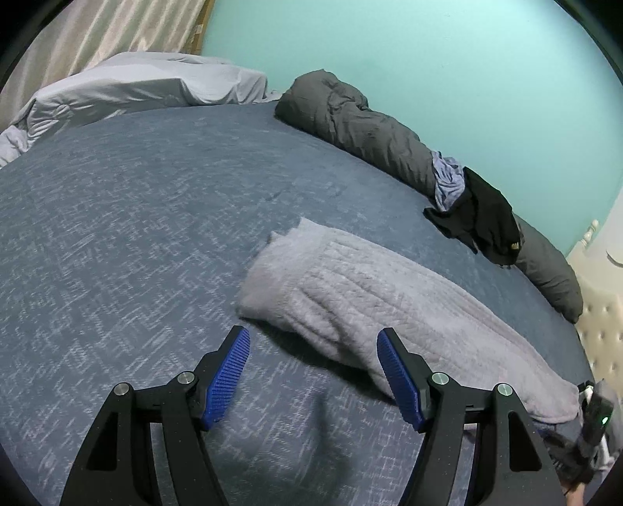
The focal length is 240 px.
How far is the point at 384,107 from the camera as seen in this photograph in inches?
36.79

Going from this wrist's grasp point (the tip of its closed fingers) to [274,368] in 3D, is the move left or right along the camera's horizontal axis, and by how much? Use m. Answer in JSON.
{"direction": "left", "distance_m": 0.030}

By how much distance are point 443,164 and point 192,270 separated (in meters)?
0.87

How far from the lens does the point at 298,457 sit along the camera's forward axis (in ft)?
0.44

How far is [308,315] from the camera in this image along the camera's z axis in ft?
0.58

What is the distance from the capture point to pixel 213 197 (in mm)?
295

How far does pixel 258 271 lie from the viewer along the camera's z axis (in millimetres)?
192

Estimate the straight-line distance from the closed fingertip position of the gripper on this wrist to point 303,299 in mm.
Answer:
53

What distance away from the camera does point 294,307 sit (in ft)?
0.59

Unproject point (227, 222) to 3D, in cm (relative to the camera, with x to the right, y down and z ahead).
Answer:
(-10.0, -5.2, 27.3)

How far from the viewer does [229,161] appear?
1.290 ft

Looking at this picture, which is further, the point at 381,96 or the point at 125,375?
the point at 381,96

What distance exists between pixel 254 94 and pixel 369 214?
2.938ft

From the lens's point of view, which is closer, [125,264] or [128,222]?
[125,264]

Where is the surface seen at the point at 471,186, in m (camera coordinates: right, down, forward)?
(0.581, -0.287, 0.696)

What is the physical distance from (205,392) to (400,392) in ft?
0.23

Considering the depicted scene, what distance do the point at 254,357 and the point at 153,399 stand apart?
123 mm

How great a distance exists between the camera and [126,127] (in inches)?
13.45

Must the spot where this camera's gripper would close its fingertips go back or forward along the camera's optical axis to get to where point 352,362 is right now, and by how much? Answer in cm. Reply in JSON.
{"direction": "forward", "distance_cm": 5.0}

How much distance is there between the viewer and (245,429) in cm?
13.5

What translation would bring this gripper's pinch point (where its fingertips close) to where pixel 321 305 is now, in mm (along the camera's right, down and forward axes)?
(8, -4, 51)

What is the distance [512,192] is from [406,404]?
54.75 inches

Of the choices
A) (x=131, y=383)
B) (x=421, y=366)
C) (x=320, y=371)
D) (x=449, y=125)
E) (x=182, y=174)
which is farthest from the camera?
(x=449, y=125)

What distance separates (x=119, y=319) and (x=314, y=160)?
1.819 ft

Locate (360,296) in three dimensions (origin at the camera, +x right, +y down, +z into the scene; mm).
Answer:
(40, 25, 191)

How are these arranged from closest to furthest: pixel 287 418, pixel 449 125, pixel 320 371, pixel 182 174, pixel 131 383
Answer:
pixel 131 383 → pixel 287 418 → pixel 320 371 → pixel 182 174 → pixel 449 125

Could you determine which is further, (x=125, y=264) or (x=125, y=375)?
(x=125, y=264)
